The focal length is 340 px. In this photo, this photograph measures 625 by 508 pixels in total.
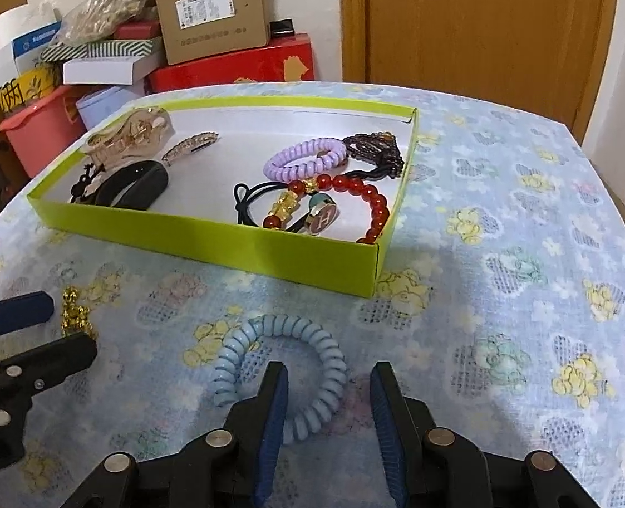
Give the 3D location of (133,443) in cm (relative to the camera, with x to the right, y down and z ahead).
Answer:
(-7.3, 7.4, 10.9)

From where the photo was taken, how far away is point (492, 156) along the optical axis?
235mm

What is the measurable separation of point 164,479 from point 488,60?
43.76 inches

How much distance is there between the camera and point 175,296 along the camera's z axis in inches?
6.34

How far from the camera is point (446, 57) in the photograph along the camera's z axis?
80.4 cm

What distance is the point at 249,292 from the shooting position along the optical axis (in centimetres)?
15.9

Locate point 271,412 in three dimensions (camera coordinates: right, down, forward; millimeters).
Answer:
(-12, 43, 87)

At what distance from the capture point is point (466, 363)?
0.406 feet

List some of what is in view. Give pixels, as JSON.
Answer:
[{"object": "pale blue coiled-plastic hair tie", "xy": [332, 367]}, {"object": "purple coil tie", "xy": [306, 155]}, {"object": "red bead bracelet", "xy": [365, 193]}]

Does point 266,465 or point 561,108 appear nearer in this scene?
point 266,465

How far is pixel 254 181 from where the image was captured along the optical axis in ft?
0.731

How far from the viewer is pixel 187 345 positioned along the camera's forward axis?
0.462ft

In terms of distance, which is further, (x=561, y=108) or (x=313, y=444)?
(x=561, y=108)

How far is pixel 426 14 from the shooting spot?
2.348 feet

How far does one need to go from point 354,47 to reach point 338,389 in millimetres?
937

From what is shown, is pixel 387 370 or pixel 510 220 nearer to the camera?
pixel 387 370

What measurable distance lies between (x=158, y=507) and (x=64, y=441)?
0.304 feet

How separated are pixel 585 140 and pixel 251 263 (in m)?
1.392
